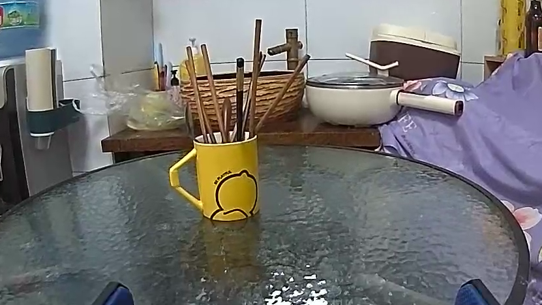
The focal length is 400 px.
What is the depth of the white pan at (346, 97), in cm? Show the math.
Actual size: about 39.6 cm
Edge pixels: (305, 86), (452, 99)
Apparent size = sqrt((452 - 305)^2 + (99 - 86)^2) = 148 px
Distance from the camera = focal length * actual size / apparent size = 400 * 39.6 / 148 = 107.0 cm
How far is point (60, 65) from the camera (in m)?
1.091
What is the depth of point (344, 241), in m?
0.457
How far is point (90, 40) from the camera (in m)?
1.070
